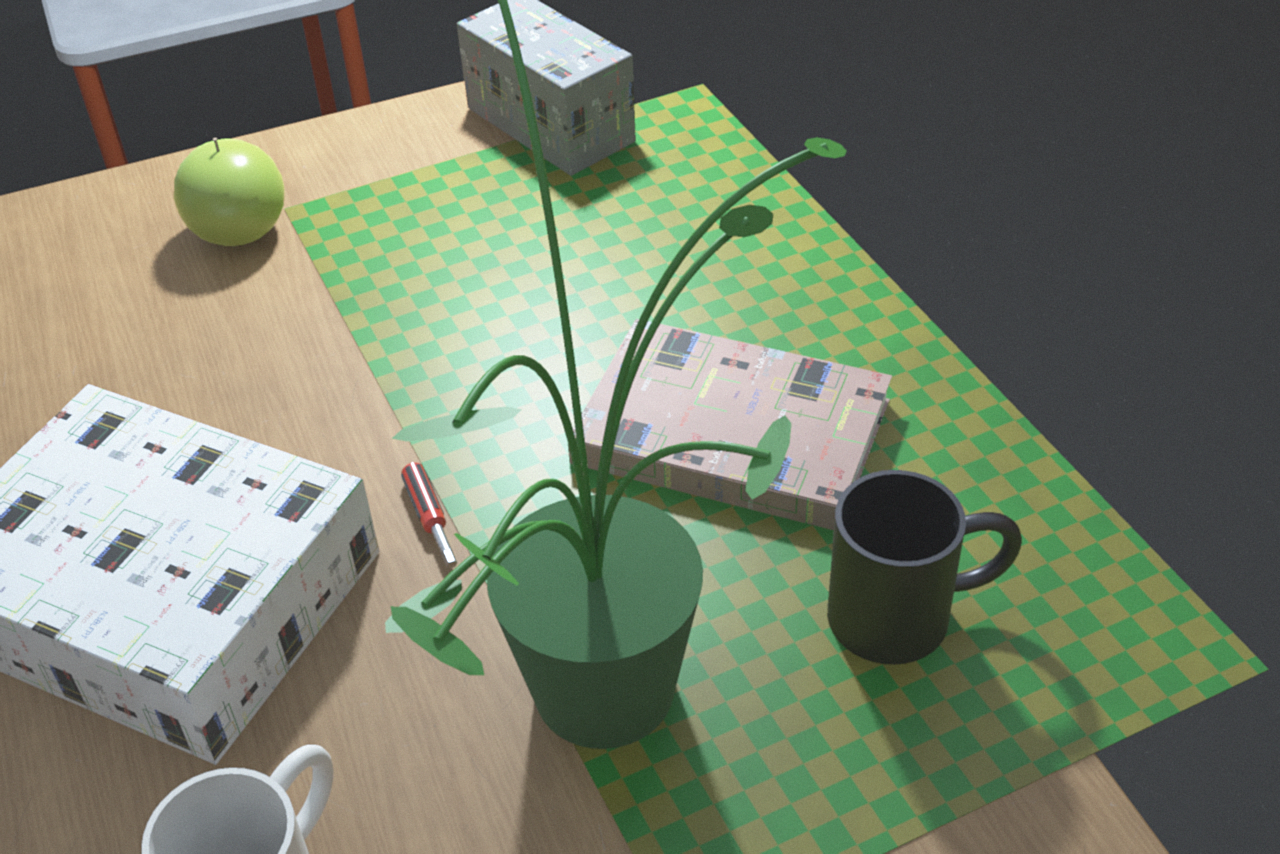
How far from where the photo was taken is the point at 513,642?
0.741 m

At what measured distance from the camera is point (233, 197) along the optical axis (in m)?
1.064

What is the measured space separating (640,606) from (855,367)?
290 mm

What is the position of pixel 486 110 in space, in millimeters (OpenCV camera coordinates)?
(-120, -247, 1207)

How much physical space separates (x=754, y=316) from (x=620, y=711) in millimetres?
357

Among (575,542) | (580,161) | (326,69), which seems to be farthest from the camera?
(326,69)

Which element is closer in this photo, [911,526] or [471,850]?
[471,850]

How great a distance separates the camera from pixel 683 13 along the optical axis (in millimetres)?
3066

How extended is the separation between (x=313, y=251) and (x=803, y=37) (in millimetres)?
2060

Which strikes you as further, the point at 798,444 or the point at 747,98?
the point at 747,98

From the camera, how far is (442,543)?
890mm

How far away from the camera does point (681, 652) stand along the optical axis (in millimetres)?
765

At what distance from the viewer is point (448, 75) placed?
2932mm

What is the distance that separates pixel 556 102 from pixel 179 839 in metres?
0.608

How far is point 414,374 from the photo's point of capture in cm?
100.8

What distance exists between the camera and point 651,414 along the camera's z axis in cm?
94.4

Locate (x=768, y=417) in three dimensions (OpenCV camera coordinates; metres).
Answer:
(0.078, -0.006, 0.939)
